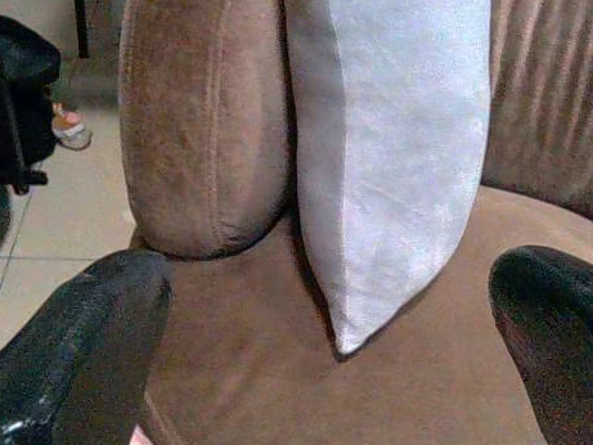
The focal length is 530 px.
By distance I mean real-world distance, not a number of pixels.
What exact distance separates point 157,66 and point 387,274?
0.24 meters

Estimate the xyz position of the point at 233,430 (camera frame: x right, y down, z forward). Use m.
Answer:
(-0.049, 0.162, 0.409)

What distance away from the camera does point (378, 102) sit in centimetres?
38.3

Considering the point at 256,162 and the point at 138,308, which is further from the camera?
the point at 256,162

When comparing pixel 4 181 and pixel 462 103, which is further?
pixel 4 181

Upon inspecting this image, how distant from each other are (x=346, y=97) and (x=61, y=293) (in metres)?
0.34

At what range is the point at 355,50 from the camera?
1.225ft

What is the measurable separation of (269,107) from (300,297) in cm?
17.5

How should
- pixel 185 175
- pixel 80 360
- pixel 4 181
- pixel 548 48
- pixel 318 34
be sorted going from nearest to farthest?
pixel 80 360
pixel 318 34
pixel 185 175
pixel 548 48
pixel 4 181

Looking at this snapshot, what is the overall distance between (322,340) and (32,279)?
0.66 metres

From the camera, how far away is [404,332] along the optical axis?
47.0 cm

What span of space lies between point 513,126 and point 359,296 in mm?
375

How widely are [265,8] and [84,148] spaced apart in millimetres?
854

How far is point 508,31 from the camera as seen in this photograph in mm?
617

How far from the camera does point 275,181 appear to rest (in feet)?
1.65

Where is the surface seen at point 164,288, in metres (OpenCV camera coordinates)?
(-0.025, 0.012, 0.098)

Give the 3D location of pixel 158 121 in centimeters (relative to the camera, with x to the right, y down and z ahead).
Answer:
(-10.8, -7.9, 41.2)

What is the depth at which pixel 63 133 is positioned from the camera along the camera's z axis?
3.682 ft

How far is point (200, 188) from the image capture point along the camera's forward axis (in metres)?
0.45

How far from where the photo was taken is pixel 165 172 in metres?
0.43

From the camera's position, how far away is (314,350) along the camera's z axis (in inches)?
17.66

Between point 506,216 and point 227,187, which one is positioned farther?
point 506,216

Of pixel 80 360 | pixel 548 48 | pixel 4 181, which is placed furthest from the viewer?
pixel 4 181
